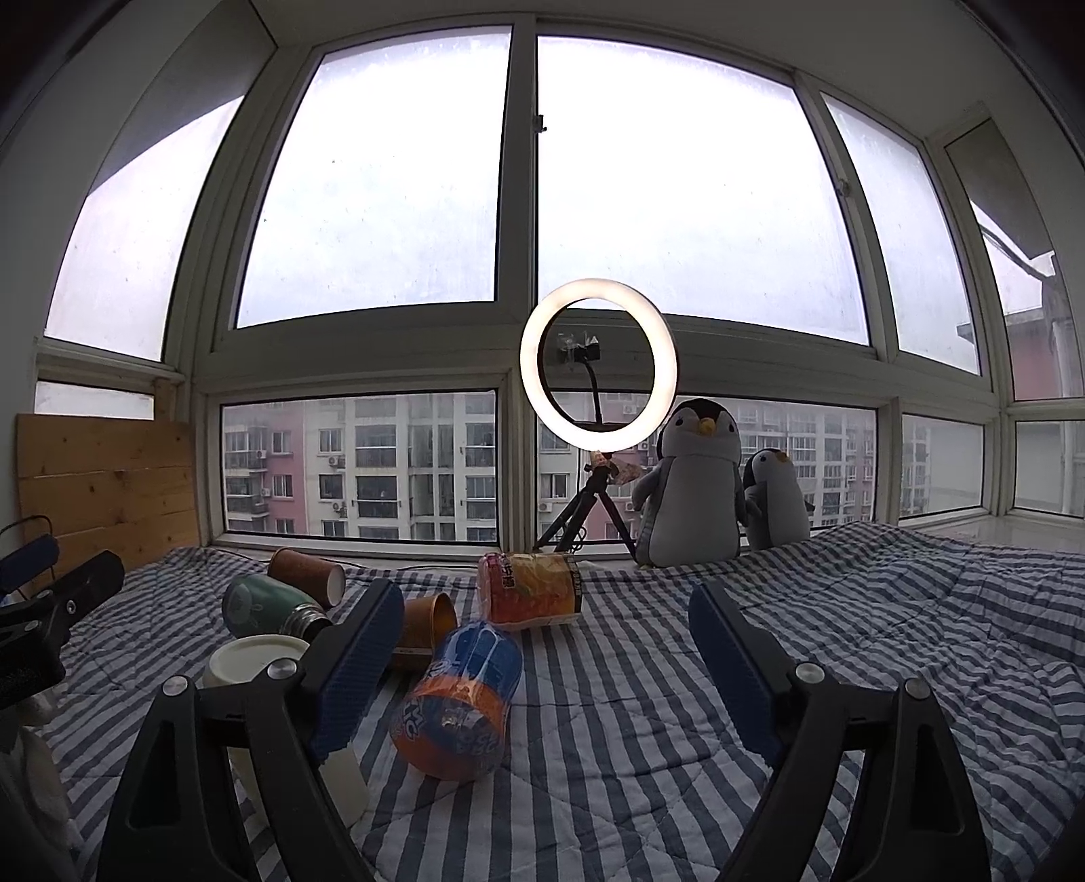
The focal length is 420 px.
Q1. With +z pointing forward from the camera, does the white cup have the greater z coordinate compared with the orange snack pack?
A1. no

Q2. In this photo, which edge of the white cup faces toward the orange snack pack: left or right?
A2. right

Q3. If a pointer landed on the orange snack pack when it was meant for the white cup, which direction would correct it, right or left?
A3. left

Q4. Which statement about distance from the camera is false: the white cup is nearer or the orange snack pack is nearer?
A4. the orange snack pack is nearer

